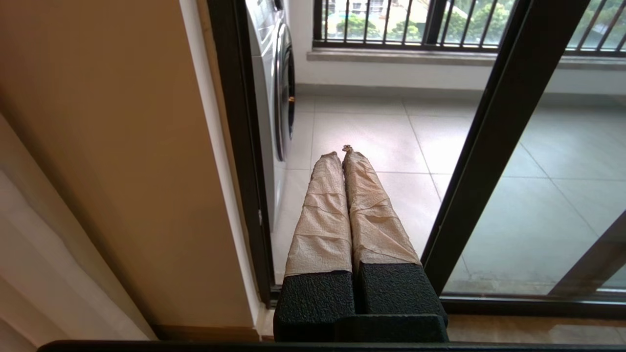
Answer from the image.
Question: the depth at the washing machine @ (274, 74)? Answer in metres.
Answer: 0.995 metres.

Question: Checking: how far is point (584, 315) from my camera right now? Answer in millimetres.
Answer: 1020 millimetres.

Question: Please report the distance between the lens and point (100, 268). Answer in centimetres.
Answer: 76.2 centimetres.

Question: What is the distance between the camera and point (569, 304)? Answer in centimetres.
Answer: 100.6 centimetres.

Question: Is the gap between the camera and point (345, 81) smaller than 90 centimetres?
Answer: No.

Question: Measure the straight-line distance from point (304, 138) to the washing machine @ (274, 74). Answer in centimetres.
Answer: 88.7 centimetres.

